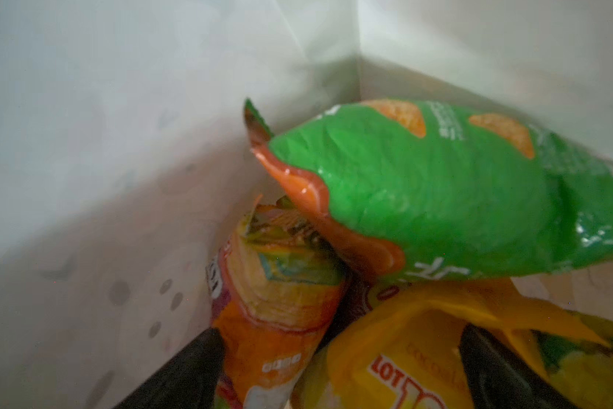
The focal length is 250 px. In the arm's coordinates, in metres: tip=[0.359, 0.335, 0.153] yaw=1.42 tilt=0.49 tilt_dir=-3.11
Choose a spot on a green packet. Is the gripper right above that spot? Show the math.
Green packet: pixel (437, 190)
Spot straight below the gripper: (339, 329)
Error right in the picture ≈ 0.031 m
Error up in the picture ≈ 0.051 m
Picture right, in the arm's axes = (cos(yaw), sin(yaw)) = (cos(1.42), sin(1.42)) = (0.150, 0.989)
Picture up, in the arm's axes = (-sin(yaw), cos(yaw)) = (-0.989, 0.150)
Move = error right × picture right + error up × picture up = 0.031 × (0.150, 0.989) + 0.051 × (-0.989, 0.150) = (-0.046, 0.038) m
Target = tip + move = (0.359, 0.335) + (-0.046, 0.038) = (0.313, 0.373) m
Distance to move = √((-0.046)² + 0.038²) = 0.060 m
Lined up (within 0.02 m)? 0.060 ≥ 0.02, so no
